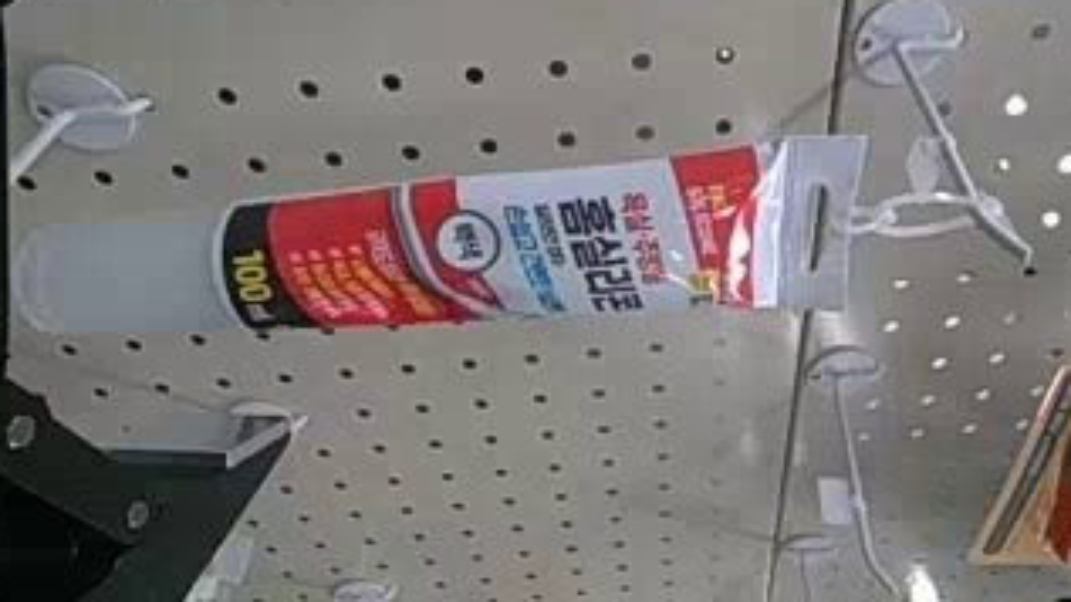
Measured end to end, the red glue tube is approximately 19.5 cm.
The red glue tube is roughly 3.6 cm across.
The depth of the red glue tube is 17.2 cm.
